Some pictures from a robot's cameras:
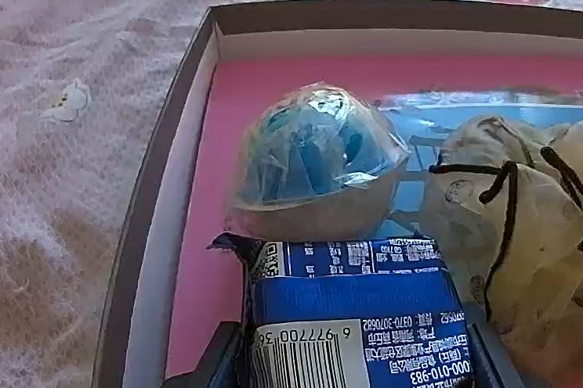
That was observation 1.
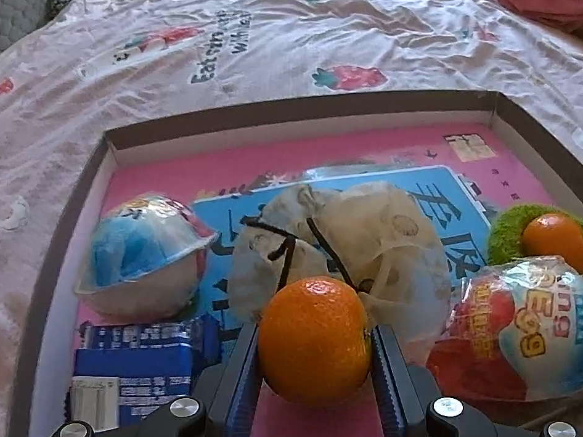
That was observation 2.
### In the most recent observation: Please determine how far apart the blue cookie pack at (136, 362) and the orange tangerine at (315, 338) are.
7.0 cm

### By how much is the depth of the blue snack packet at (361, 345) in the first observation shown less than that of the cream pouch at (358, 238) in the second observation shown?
2.7 cm

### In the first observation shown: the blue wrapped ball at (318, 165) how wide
4.4 cm

